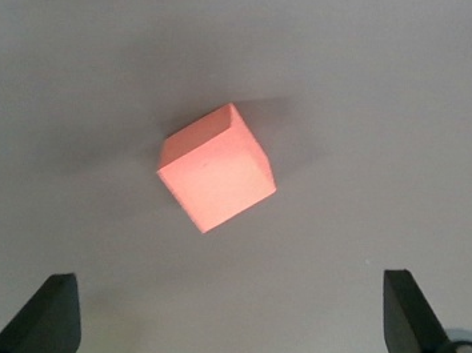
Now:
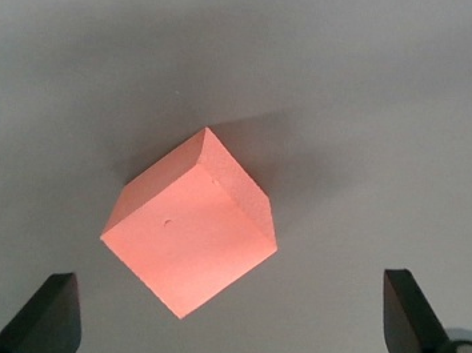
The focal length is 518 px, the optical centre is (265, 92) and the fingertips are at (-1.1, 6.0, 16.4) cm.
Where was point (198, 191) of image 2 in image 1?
[226, 147]
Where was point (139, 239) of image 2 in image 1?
[184, 174]
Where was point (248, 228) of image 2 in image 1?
[258, 175]
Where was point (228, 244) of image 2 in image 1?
[243, 184]
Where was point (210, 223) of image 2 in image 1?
[233, 168]
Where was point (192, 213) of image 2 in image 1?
[221, 161]
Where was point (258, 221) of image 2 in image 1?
[264, 171]
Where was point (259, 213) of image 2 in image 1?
[265, 166]
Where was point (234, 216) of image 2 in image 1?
[249, 166]
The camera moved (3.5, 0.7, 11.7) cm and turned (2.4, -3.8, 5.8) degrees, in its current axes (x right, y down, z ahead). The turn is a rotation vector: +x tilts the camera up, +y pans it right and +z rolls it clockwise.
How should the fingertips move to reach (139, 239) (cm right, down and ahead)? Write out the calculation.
Same point in image 1: (184, 174)
Lens distortion: small
With the camera's turn undone = (184, 174) rotated by (-2.4, 3.8, -5.8) degrees = (228, 202)
Disparity in x = 228 - 139 = 89 px
Pixels from centre = 228 - 265 = -37 px
Depth = (focal length * move right - pixels from centre * move ahead) / disparity = (518 * 3.5 - (-37) * 11.7) / 89 = (1813 - (-432.9)) / 89 = 2245.9 / 89 = 25.2 cm
Right of the camera = (x - centre x) * depth / focal length = (139 - 265) * 25.2 / 518 = -6.1 cm
Down from the camera = (y - centre y) * depth / focal length = (239 - 92) * 25.2 / 518 = 7.2 cm
Offset = (right, down, depth) - fingertips = (-6.1, 7.2, 25.2) - (-1.1, 6.0, 16.4) = (-5.0, 1.2, 8.8) cm
Would the fingertips close on that exact spot? no
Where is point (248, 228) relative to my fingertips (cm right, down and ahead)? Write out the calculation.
Same point in image 1: (258, 175)
Lens distortion: small
With the camera's turn undone = (258, 175) rotated by (-2.4, 3.8, -5.8) degrees = (302, 196)
Disparity in x = 302 - 248 = 54 px
Pixels from centre = 302 - 265 = 37 px
Depth = (focal length * move right - pixels from centre * move ahead) / disparity = (518 * 3.5 - 37 * 11.7) / 54 = (1813 - 432.9) / 54 = 1380.1 / 54 = 25.6 cm
Right of the camera = (x - centre x) * depth / focal length = (248 - 265) * 25.6 / 518 = -0.8 cm
Down from the camera = (y - centre y) * depth / focal length = (228 - 92) * 25.6 / 518 = 6.7 cm
Offset = (right, down, depth) - fingertips = (-0.8, 6.7, 25.6) - (-1.1, 6.0, 16.4) = (0.3, 0.7, 9.2) cm
Would the fingertips close on that exact spot? no
